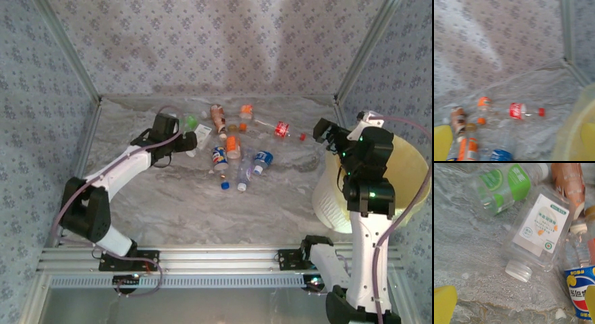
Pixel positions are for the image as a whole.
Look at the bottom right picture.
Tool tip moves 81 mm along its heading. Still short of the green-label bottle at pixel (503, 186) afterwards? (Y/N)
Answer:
Y
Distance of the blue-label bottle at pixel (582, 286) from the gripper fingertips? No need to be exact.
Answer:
Around 150 mm
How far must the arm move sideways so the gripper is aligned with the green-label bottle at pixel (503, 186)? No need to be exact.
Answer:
26 mm to the left
